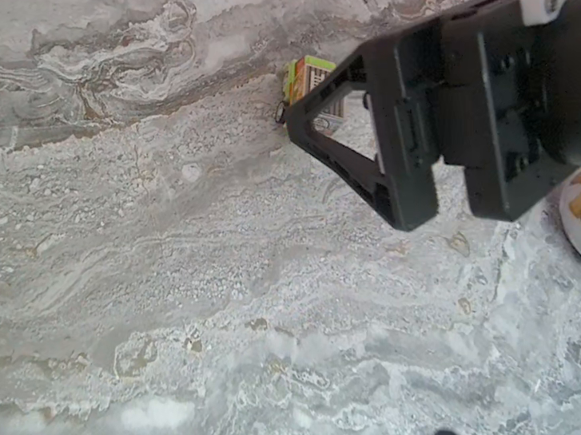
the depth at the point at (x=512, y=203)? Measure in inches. Approx. 7.6 in
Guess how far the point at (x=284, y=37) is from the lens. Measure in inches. Approx. 13.6 in
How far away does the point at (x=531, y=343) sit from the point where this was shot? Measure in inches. Approx. 13.6 in
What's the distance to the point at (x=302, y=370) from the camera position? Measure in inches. Approx. 11.2 in
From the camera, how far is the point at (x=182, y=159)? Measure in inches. Approx. 11.5 in
